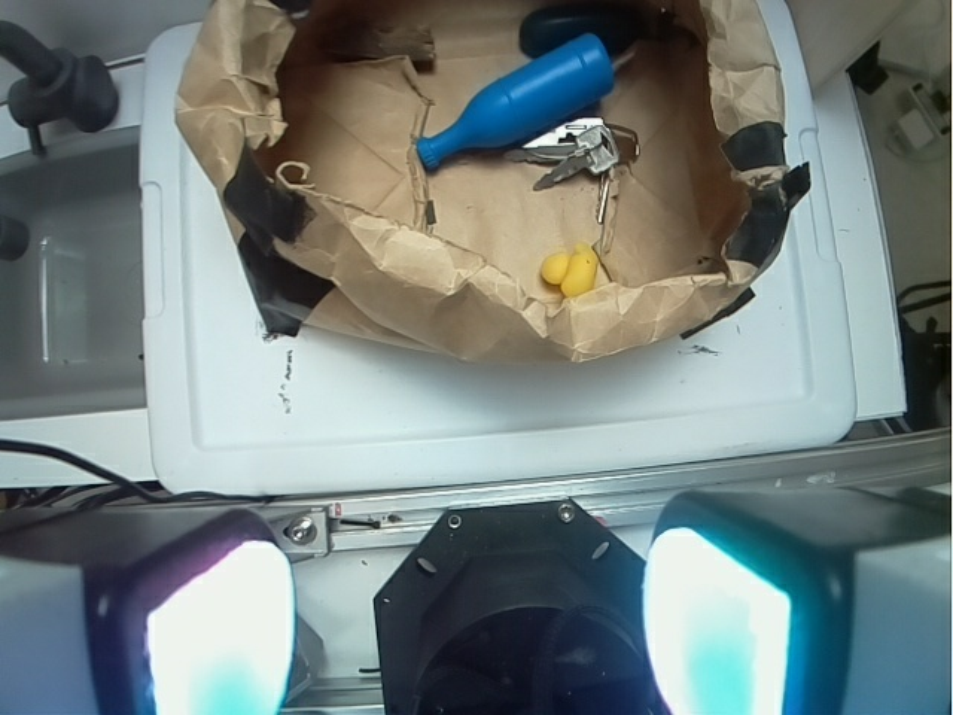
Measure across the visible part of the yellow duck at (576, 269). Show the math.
True size ≈ 2.9 cm
Endpoints: (548, 282), (598, 260)
Size in the image = √((598 - 548)² + (282 - 260)²) = 55 px
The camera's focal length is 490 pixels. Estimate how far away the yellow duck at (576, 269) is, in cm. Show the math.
Distance = focal length × true size / size in the image = 490 × 2.9 / 55 = 25.8 cm
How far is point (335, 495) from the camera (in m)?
0.276
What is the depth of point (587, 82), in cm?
24.6
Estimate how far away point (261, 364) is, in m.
0.280
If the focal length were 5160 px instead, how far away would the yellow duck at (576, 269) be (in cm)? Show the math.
Distance = focal length × true size / size in the image = 5160 × 2.9 / 55 = 272.1 cm
